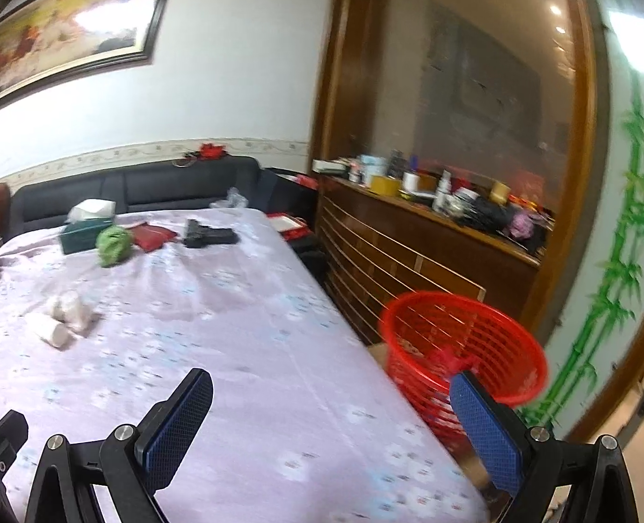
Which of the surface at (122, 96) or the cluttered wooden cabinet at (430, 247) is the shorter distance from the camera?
cluttered wooden cabinet at (430, 247)
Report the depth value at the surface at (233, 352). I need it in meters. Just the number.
0.285
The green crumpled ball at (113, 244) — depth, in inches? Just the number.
16.9
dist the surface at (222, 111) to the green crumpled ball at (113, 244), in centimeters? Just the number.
153.4
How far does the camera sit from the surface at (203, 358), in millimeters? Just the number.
269
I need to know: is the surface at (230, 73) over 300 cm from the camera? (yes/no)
No
